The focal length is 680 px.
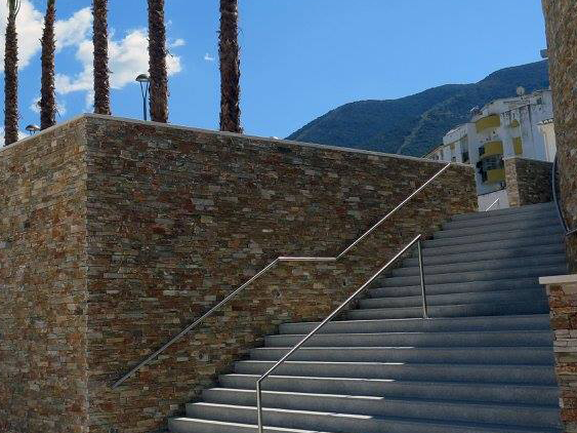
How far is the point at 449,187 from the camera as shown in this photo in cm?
1214

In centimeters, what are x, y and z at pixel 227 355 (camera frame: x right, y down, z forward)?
(-79, 178, 873)

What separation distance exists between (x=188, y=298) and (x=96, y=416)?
175 centimetres

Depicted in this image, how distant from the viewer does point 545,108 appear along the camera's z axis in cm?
4344

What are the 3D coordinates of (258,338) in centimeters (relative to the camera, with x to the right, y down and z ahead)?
(-40, 162, 907)

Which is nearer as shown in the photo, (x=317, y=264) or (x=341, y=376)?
(x=341, y=376)

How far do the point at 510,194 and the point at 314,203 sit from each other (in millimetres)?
6176

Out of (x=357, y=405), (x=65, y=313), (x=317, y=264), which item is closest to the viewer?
(x=357, y=405)

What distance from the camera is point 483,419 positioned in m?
5.79

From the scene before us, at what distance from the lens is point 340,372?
25.0ft

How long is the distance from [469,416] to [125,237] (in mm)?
4381

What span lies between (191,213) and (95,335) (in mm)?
1941

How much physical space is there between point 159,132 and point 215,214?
4.21 feet

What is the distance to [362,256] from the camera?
10398 millimetres

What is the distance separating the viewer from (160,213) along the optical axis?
27.6 ft

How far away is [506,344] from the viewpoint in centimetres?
679

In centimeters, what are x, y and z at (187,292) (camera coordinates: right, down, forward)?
(-127, 95, 847)

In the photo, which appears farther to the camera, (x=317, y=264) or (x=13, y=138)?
(x=13, y=138)

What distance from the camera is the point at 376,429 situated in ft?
20.6

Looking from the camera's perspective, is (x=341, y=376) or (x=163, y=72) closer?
(x=341, y=376)

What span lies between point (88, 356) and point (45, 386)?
1016 millimetres

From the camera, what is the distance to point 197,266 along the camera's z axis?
8.62 metres

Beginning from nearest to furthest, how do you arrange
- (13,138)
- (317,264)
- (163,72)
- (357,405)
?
(357,405)
(317,264)
(163,72)
(13,138)
